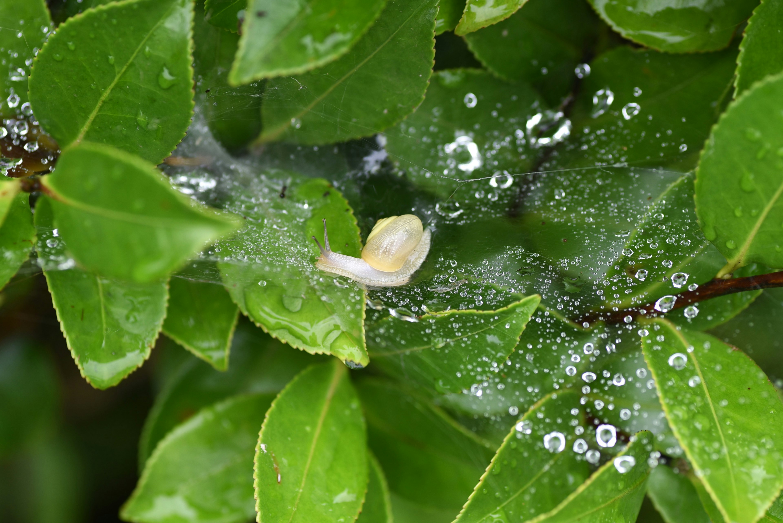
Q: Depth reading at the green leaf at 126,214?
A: around 126 millimetres
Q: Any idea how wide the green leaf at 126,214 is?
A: around 23 millimetres
